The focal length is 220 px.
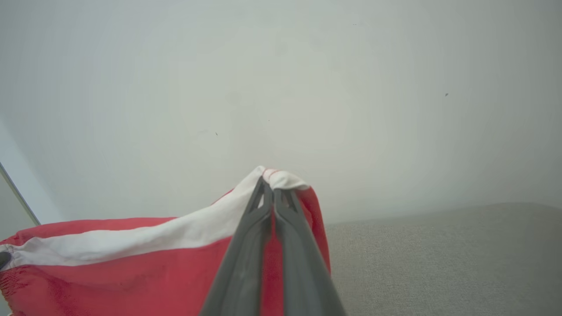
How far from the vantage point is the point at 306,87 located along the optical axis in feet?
1.70

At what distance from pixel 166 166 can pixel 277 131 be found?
40.4cm

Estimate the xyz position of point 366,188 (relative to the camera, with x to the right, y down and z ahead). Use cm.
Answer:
(22.3, 3.3, 56.8)

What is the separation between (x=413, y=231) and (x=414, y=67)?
13.51 inches

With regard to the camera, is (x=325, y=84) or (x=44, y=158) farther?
(x=44, y=158)

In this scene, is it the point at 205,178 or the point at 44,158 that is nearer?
the point at 205,178

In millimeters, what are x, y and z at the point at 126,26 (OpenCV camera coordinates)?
(-438, -418, 571)

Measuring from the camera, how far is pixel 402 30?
1.413 ft

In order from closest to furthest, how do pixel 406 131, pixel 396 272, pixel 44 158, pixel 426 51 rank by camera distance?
pixel 396 272
pixel 426 51
pixel 406 131
pixel 44 158

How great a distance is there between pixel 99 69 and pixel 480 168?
1091 mm

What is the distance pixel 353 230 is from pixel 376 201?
175 mm

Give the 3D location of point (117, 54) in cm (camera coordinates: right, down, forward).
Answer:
(-48.7, -35.7, 60.6)

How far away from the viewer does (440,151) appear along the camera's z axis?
49.6cm

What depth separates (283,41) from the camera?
49.3 cm

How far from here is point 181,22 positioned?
53.2 centimetres

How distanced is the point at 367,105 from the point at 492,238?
1.136 feet

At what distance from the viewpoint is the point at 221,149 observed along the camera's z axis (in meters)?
0.63

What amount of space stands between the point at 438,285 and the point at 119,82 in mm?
906

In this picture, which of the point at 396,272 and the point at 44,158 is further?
the point at 44,158

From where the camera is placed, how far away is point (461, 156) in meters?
0.49

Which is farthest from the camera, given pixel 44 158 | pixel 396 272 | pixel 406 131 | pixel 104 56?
pixel 44 158

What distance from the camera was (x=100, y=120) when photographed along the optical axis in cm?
70.1

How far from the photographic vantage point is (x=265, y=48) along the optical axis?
20.02 inches
